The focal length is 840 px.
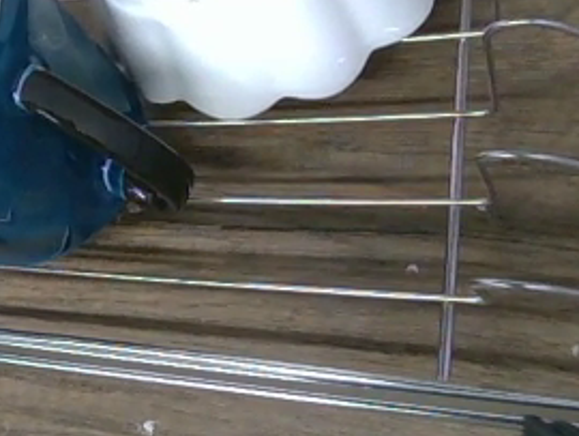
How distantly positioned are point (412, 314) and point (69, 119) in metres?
0.127

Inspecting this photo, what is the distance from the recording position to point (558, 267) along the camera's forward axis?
0.277 m

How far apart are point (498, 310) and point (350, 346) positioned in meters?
0.048

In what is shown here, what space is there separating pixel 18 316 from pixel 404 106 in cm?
16.8

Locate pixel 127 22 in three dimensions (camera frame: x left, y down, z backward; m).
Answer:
(0.055, -0.066, -0.276)

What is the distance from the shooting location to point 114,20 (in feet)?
0.921

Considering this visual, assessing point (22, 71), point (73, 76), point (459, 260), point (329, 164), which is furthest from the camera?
point (329, 164)

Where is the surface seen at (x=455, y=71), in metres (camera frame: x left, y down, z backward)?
(-0.059, -0.053, -0.311)

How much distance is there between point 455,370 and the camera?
10.75 inches

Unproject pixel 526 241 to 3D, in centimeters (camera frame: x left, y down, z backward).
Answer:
(-7.4, 0.7, -28.2)

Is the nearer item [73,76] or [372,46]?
[73,76]

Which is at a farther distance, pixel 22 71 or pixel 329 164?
pixel 329 164

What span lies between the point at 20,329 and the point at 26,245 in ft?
0.175

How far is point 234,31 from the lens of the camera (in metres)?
0.265

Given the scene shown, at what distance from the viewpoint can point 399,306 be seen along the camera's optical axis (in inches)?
11.22

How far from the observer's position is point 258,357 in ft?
0.950

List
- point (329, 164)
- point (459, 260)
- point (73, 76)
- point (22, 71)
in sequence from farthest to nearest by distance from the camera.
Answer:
1. point (329, 164)
2. point (459, 260)
3. point (73, 76)
4. point (22, 71)

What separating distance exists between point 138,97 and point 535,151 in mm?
139

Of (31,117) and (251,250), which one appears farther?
(251,250)

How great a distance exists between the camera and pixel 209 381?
285mm

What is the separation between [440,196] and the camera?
0.967ft

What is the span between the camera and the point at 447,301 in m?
0.254

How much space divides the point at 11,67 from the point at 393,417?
0.158 metres
